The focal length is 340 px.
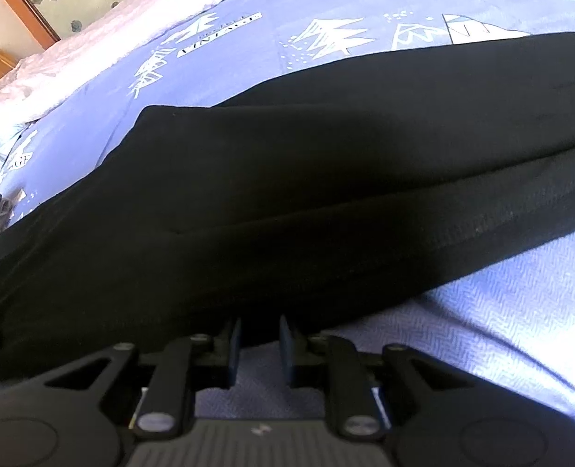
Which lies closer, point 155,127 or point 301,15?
point 155,127

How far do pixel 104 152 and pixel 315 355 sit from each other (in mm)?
418

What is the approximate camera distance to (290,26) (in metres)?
0.416

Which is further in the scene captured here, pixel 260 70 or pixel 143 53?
pixel 143 53

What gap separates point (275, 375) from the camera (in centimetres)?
14.6

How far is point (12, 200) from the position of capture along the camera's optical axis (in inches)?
19.77

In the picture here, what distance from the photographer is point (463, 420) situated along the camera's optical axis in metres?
0.053

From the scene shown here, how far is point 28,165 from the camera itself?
0.584 m

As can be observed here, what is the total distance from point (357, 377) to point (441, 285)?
8.6 cm

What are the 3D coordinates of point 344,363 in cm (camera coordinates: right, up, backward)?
(1.4, -3.2, -8.1)

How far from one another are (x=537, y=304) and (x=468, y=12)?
319 millimetres

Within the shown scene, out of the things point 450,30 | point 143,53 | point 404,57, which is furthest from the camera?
point 143,53

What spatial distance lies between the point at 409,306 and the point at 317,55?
0.288m

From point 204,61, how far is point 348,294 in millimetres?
449

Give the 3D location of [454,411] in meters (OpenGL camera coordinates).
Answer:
(0.034, -0.035, -0.056)

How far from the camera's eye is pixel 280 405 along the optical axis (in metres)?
0.137

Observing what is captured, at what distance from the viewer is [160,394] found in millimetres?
63

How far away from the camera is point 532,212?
0.414 feet

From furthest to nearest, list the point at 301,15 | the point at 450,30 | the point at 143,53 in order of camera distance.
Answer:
the point at 143,53 > the point at 301,15 > the point at 450,30

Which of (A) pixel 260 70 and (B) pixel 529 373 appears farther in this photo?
(A) pixel 260 70

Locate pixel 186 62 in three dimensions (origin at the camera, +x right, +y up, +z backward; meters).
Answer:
(-0.159, 0.279, -0.494)

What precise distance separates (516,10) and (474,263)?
1.040 feet

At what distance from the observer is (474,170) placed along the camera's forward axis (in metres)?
0.144
